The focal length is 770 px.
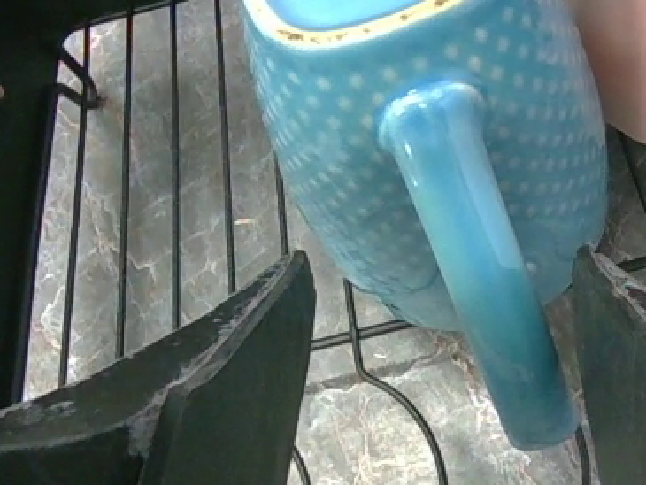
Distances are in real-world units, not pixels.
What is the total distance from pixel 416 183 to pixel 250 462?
0.152ft

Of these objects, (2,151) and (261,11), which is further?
(2,151)

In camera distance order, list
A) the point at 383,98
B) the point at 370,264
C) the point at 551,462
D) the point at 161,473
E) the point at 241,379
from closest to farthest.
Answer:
the point at 161,473, the point at 241,379, the point at 383,98, the point at 370,264, the point at 551,462

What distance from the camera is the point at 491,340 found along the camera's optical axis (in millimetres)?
122

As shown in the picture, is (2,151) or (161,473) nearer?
(161,473)

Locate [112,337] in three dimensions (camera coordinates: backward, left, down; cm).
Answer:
(-27.2, 6.8, 3.1)

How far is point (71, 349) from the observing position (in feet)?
0.91

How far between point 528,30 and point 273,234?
0.16m

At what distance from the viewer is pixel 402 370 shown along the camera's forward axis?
0.767ft

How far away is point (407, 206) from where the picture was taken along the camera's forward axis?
140 mm

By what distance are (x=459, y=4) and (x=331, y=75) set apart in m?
0.02

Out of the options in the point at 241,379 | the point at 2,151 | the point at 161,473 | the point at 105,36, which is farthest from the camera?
the point at 105,36

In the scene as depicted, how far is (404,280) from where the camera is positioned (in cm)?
15.9

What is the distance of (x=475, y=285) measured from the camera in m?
0.12

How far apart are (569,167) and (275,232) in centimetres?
14.3

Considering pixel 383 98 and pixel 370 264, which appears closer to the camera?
pixel 383 98

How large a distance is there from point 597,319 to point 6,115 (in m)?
0.21

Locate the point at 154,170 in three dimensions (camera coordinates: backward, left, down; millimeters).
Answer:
(-298, 61, -27)

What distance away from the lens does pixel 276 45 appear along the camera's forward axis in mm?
125

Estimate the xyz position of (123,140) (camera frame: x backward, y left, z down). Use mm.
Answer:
(-307, 75, -40)

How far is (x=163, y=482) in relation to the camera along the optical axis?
7.7 centimetres

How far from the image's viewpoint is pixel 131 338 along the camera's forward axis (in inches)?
10.61

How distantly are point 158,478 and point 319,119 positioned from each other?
0.07 metres
